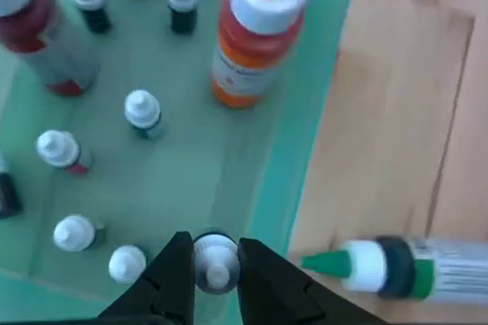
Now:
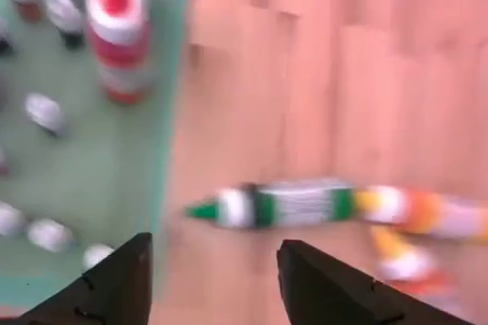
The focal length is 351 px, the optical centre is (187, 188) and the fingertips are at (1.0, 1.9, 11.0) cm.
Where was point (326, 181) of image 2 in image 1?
out of view
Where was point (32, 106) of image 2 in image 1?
[126, 98]
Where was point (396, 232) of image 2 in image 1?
out of view
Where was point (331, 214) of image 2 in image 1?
out of view
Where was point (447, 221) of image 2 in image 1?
out of view
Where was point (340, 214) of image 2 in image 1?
out of view
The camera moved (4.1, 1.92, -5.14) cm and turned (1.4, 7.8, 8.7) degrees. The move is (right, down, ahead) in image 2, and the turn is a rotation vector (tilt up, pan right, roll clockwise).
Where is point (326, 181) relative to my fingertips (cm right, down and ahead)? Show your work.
In image 1: out of view, so can't triangulate
Depth by eye: about 25.1 cm
Right of the camera = (x - centre x) * depth / focal length = (326 - 187) * 25.1 / 351 = 9.9 cm
Down from the camera = (y - centre y) * depth / focal length = (181 - 188) * 25.1 / 351 = -0.5 cm
Offset = (right, down, depth) - fingertips = (9.9, -0.5, 25.1) - (1.0, 1.9, 11.0) = (8.9, -2.4, 14.1) cm
If I closed now, would that point be between the fingertips? no
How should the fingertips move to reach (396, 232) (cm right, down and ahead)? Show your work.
In image 1: out of view, so can't triangulate
Depth by eye: about 26.5 cm
Right of the camera: about 16.0 cm
Down from the camera: about 3.3 cm
Offset = (right, down, depth) - fingertips = (16.0, 3.3, 26.5) - (1.0, 1.9, 11.0) = (15.0, 1.4, 15.5) cm
If I closed now, would that point be between the fingertips? no
